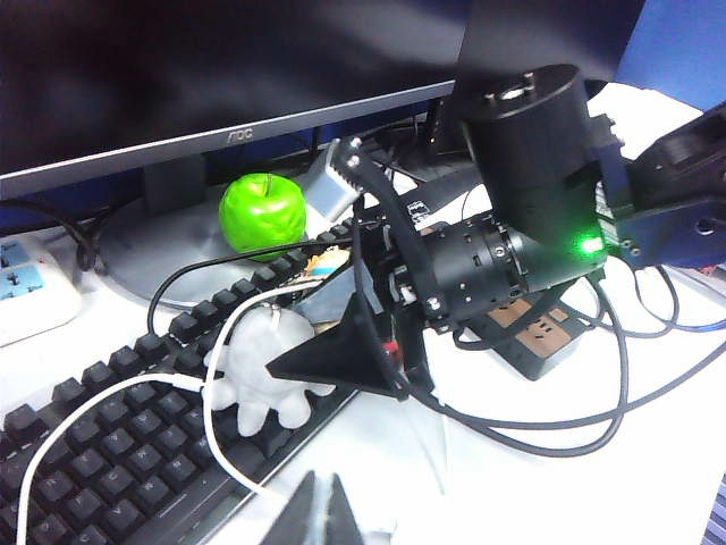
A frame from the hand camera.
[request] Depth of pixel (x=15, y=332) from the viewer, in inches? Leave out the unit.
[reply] 15.2
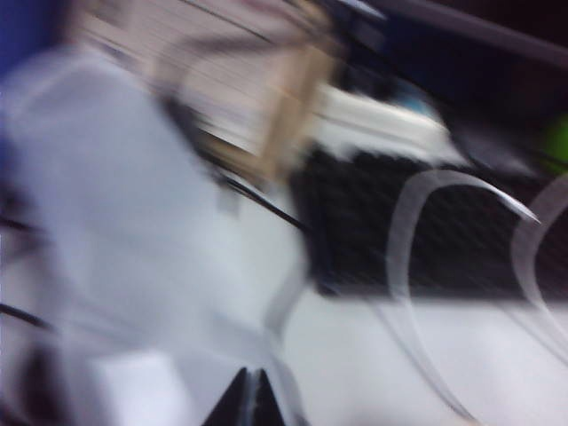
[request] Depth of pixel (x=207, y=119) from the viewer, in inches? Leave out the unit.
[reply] 12.9
